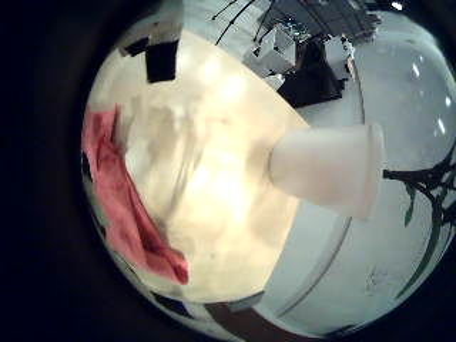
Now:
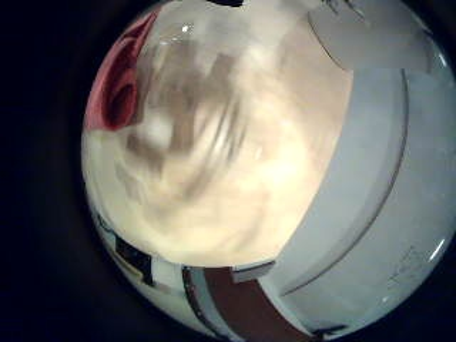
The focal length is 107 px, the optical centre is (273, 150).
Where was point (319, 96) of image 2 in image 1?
[274, 221]
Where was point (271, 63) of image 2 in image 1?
[245, 226]
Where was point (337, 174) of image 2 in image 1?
[303, 220]
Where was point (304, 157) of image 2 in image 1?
[267, 248]
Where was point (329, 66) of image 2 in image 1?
[282, 197]
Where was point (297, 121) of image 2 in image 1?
[261, 240]
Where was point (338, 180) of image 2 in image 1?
[304, 225]
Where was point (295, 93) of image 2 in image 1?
[259, 230]
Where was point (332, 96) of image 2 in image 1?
[283, 213]
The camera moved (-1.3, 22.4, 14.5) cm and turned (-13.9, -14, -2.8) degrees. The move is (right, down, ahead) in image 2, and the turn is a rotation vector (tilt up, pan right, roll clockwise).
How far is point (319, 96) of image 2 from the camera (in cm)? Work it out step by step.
Match in image 1: (274, 221)
Lens distortion: too large to triangulate
Estimated depth ≈ 15.8 cm
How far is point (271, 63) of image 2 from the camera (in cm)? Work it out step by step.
Match in image 1: (245, 226)
Lens distortion: too large to triangulate
Estimated depth ≈ 10.9 cm
